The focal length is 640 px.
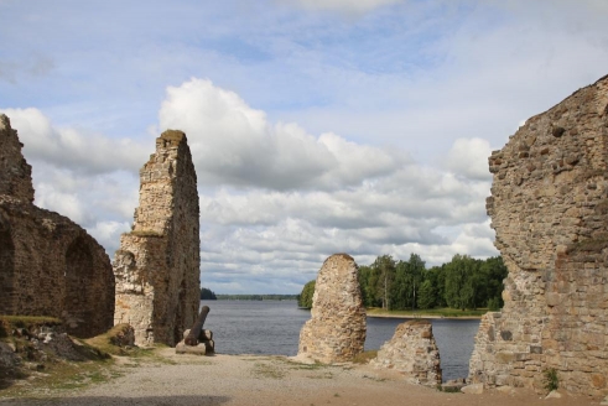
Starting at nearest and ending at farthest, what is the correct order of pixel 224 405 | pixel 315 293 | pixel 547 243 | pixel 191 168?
pixel 224 405, pixel 547 243, pixel 315 293, pixel 191 168

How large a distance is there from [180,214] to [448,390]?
44.5ft

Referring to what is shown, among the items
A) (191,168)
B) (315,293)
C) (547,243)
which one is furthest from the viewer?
(191,168)

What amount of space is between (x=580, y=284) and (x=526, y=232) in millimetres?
2204

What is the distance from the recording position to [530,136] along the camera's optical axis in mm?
12916

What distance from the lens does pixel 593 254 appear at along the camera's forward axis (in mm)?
10271

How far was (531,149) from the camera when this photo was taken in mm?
12747

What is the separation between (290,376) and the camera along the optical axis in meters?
14.3

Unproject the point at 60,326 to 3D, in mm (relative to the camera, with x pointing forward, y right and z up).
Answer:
(14012, -5374, -2718)

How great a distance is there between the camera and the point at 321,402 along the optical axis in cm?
1049

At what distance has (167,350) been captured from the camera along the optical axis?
19398mm

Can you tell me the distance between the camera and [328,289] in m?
19.3

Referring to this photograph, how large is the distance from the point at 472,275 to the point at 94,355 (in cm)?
6506

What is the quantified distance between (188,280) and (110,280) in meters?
3.00

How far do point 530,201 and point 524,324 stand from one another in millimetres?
2518

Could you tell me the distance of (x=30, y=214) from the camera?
65.9 feet

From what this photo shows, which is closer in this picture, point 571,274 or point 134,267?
point 571,274

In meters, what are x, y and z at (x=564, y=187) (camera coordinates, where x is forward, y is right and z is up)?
(11.90, 4.79, 0.28)

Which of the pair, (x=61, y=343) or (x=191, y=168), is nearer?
(x=61, y=343)

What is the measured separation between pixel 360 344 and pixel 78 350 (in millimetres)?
8243

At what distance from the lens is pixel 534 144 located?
41.8 ft

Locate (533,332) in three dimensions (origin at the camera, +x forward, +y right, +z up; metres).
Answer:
(11.25, 4.03, -2.28)

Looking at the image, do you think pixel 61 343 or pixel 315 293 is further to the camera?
pixel 315 293
